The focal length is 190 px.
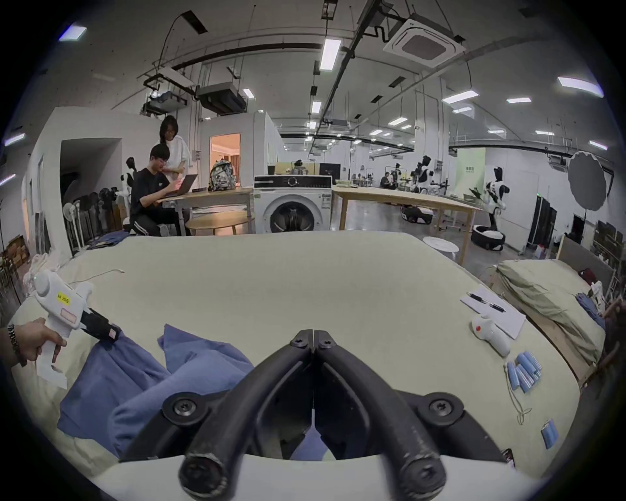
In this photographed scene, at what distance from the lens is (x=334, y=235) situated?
0.883 m

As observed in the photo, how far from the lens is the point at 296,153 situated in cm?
760.9

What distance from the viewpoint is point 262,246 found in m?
0.744

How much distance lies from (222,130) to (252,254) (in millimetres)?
6656

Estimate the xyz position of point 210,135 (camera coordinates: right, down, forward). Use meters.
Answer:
(-3.588, -4.012, 5.016)

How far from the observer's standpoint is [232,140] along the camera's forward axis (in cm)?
541.3

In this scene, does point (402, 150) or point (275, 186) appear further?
point (402, 150)

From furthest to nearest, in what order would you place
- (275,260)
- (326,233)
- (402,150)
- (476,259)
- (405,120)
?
(402,150) → (405,120) → (476,259) → (326,233) → (275,260)

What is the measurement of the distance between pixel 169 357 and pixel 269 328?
0.698 ft

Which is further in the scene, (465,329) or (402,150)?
(402,150)

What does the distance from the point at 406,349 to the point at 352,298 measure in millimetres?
185

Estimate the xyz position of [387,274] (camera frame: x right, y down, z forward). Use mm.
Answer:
(236, 76, 552)

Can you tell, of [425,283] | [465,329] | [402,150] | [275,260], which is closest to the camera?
[465,329]

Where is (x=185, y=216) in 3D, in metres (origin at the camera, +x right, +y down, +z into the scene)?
(-1.373, -0.367, 1.672)

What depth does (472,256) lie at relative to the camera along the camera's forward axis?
228.8 centimetres

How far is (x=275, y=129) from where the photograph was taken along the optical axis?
6.620 metres

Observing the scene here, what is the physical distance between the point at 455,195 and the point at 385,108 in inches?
220.28

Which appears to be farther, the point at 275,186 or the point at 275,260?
the point at 275,186

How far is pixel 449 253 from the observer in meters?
1.103

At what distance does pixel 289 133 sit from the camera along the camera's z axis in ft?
23.761

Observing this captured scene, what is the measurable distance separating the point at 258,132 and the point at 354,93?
518.3 cm

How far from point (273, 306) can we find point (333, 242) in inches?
17.90

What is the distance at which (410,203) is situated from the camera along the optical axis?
1414 mm
